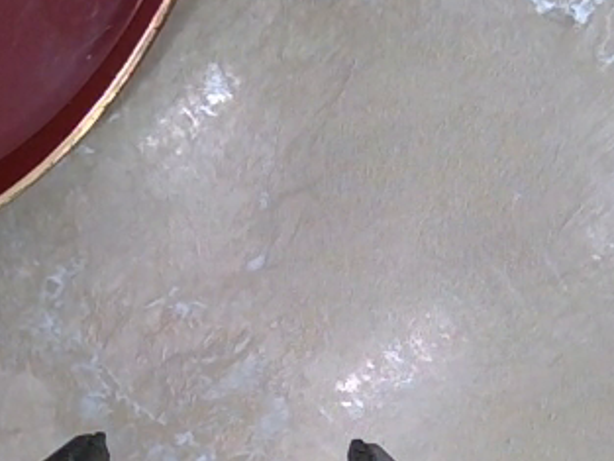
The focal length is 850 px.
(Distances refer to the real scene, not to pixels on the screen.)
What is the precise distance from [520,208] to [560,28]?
4.9cm

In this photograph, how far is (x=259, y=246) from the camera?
24.9 centimetres

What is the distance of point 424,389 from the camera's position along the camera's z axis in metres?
0.26

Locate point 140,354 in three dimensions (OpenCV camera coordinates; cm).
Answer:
(-5.3, 3.9, 26.1)

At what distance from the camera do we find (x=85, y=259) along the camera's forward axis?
0.829ft

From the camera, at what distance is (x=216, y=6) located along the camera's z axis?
0.23 metres

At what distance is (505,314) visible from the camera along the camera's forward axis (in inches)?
9.88

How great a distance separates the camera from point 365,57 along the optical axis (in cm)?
23.2

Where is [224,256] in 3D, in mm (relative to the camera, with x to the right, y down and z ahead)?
(-25, 8, 250)

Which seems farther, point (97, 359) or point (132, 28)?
point (97, 359)

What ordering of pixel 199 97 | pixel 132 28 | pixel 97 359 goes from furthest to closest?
1. pixel 97 359
2. pixel 199 97
3. pixel 132 28

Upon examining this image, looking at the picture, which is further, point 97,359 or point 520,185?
point 97,359

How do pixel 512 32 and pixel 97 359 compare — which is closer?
pixel 512 32

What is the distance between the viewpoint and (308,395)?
262 millimetres

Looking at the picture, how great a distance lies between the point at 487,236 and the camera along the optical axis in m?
0.24

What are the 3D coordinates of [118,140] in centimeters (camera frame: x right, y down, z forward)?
(-5.4, -2.5, 24.2)

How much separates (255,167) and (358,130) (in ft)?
0.10

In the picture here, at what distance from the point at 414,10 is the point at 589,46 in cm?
4.6

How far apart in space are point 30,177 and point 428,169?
108 millimetres

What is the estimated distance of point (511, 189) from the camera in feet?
0.79

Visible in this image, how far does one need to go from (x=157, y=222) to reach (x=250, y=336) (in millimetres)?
45

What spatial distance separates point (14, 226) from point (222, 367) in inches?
3.00

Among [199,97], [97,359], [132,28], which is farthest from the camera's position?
[97,359]
